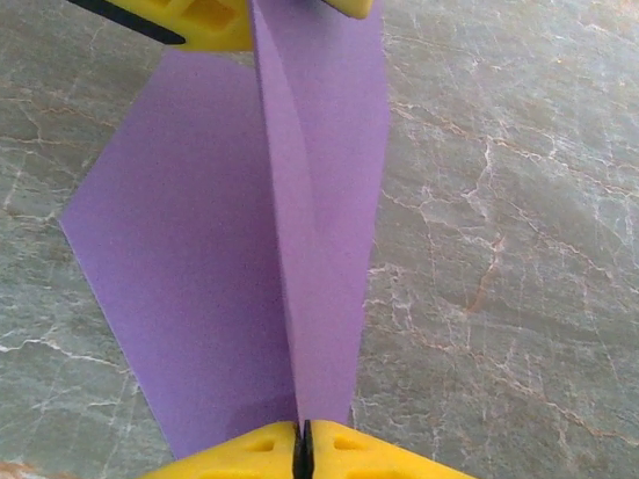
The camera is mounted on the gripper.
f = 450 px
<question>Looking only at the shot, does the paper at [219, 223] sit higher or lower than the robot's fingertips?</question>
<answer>higher</answer>
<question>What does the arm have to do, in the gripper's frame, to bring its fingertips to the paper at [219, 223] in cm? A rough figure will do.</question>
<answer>3 cm to the left, then 2 cm up, then 7 cm forward</answer>
